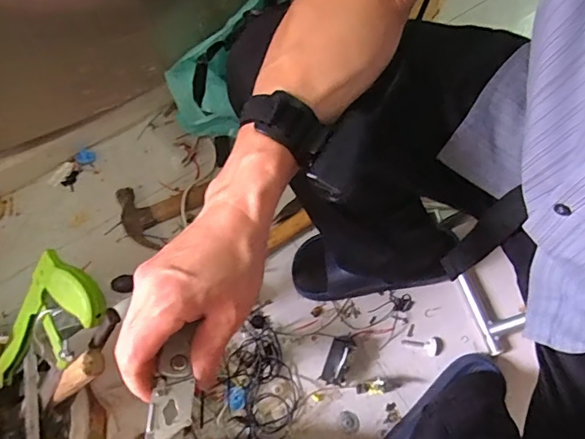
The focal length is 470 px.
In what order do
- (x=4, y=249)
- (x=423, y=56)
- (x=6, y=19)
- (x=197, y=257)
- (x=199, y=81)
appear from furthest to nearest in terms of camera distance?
(x=4, y=249), (x=199, y=81), (x=6, y=19), (x=423, y=56), (x=197, y=257)

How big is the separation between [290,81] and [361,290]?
46.6cm

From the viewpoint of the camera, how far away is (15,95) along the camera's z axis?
2.179ft

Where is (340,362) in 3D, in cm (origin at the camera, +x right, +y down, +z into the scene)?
(7.4, 21.8, 71.2)

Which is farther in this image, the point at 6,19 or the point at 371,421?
the point at 371,421

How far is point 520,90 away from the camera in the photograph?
0.425m

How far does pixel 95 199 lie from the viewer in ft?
2.802

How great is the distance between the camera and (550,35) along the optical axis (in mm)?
264

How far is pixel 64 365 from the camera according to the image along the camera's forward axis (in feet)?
1.683

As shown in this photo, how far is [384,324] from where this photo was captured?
2.522 feet

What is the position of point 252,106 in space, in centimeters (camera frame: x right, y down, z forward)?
(-3.0, -8.6, 35.9)

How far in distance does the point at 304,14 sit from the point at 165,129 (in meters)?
0.584

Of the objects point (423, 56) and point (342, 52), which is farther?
point (423, 56)

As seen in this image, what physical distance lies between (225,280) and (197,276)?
1.9 cm

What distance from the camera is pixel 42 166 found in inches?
33.40

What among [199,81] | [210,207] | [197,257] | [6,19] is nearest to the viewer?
[197,257]

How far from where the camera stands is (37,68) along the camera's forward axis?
642mm

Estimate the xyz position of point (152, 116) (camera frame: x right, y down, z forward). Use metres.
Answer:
(-0.262, -0.193, 0.892)

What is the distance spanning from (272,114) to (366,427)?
1.854ft

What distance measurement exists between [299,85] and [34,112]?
1.734 ft

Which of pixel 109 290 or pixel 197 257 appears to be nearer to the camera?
pixel 197 257

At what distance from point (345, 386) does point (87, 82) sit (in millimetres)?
607

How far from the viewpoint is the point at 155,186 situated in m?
0.859
